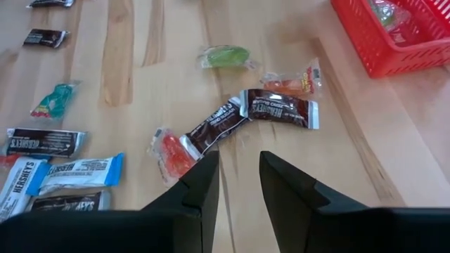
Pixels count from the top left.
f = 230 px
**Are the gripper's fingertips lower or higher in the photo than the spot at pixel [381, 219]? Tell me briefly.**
In the photo, the gripper's fingertips appear higher than the spot at pixel [381, 219].

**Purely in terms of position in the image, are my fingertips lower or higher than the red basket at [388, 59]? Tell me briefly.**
The fingertips are lower in the image.

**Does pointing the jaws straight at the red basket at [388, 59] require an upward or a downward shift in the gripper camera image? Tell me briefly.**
Up, toward the red basket at [388, 59].

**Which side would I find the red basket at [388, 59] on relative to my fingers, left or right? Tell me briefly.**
I'd say right.

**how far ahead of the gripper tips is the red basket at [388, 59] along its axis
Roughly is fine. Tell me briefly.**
Close to 10cm.

